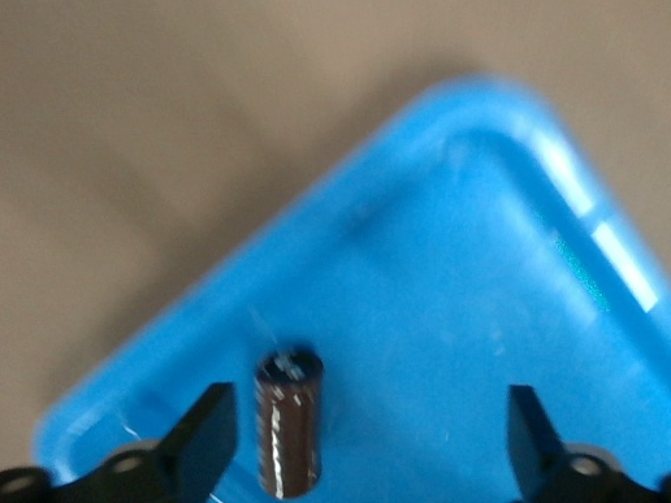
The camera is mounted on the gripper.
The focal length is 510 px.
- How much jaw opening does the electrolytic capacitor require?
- The width across the electrolytic capacitor works out to 25 millimeters.
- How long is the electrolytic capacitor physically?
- The object referred to as the electrolytic capacitor is roughly 64 millimeters long.
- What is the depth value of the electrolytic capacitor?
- Measured from the camera, the electrolytic capacitor is 206 millimeters away.
